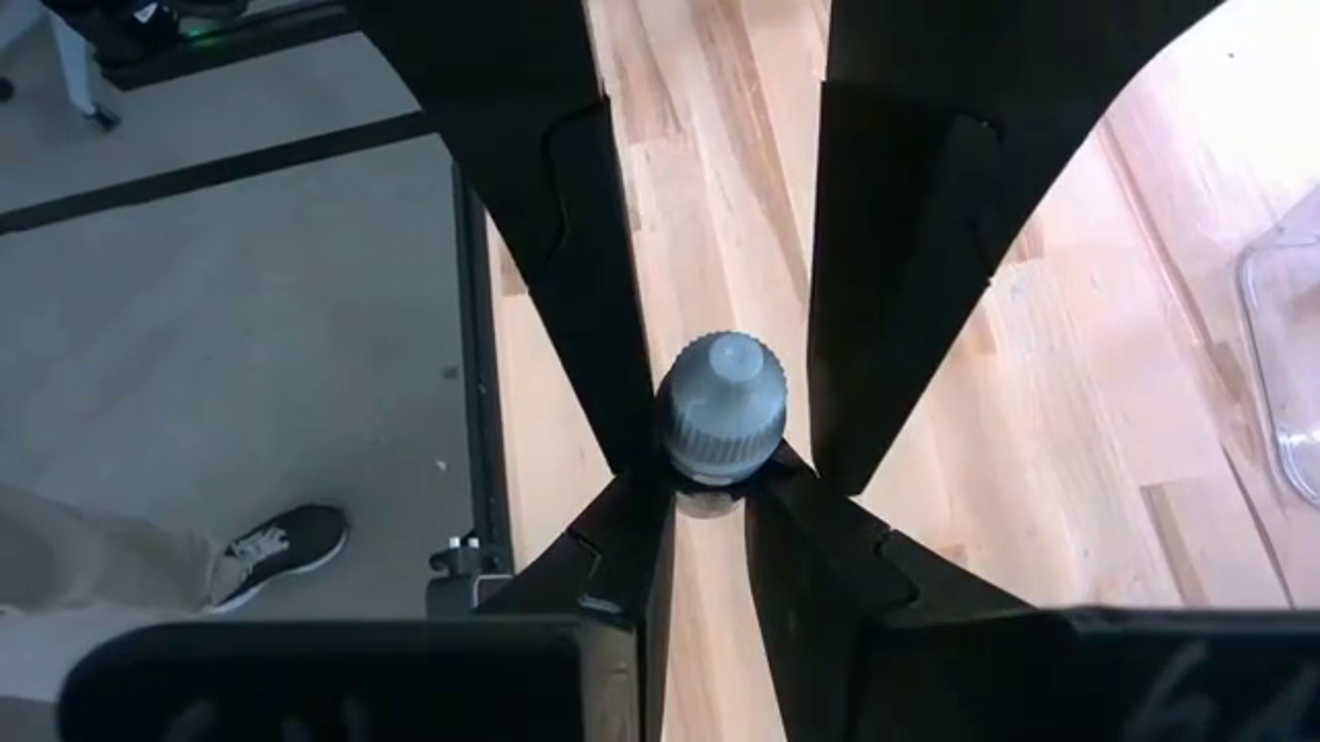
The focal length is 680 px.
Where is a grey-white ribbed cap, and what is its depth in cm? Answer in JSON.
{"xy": [720, 409], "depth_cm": 8.1}
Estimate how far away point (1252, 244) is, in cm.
35.3
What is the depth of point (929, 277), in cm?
7.2
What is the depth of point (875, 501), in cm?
34.3
